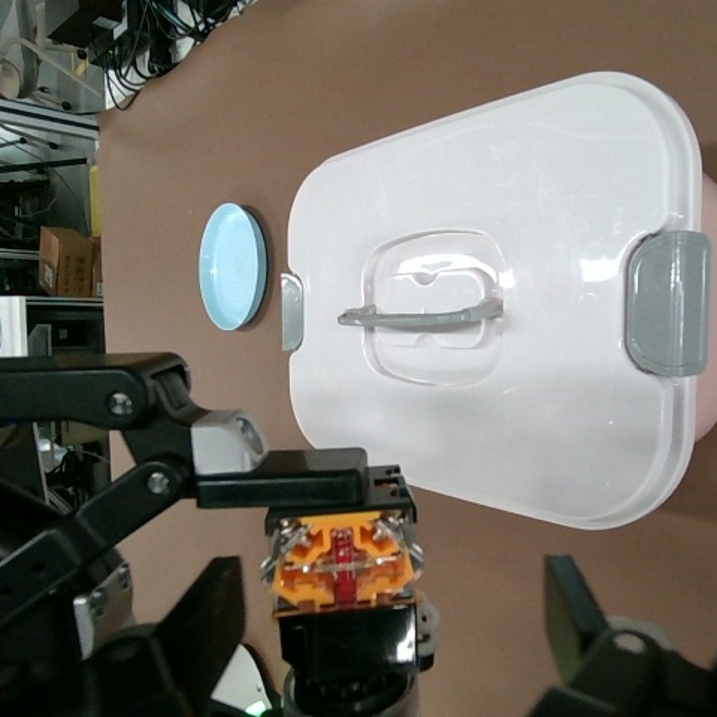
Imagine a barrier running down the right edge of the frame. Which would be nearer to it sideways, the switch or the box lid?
the box lid
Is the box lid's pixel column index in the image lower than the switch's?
no
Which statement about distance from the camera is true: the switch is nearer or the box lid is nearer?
the switch is nearer
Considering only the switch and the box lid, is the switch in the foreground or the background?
the foreground
